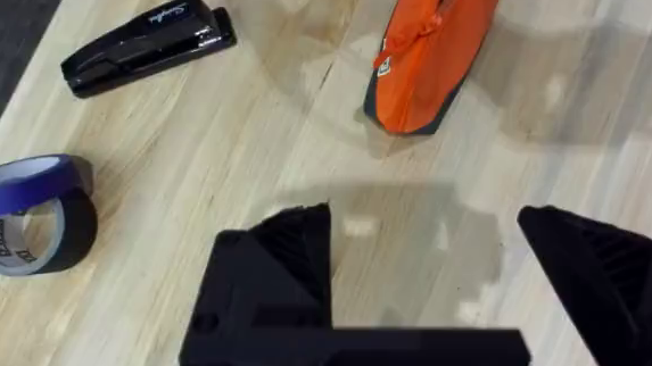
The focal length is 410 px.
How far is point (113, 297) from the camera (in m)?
0.42
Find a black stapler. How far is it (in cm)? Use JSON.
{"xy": [181, 31], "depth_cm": 40.3}
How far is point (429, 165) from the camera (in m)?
0.41
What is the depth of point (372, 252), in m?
0.41
